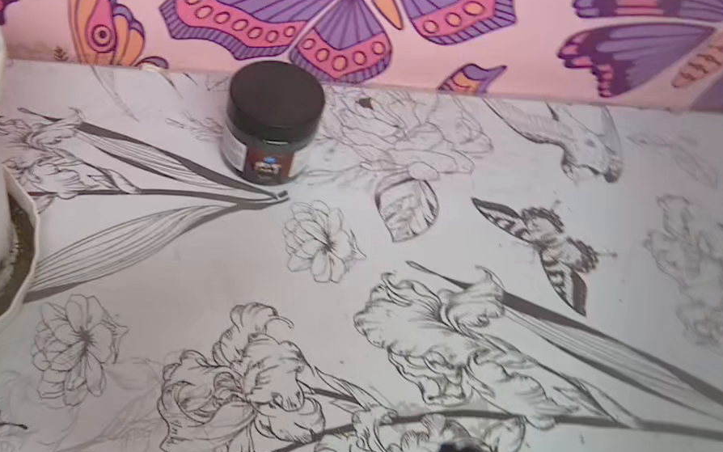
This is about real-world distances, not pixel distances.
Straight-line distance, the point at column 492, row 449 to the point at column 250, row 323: 141 mm.
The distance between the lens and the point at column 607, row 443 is 361 mm.
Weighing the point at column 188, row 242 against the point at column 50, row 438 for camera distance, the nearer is the point at column 50, row 438.
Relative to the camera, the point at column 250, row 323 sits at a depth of 332 mm.
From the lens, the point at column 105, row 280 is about 315 mm away.
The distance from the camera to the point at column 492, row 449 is 337 mm.
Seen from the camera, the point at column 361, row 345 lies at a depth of 347 mm.
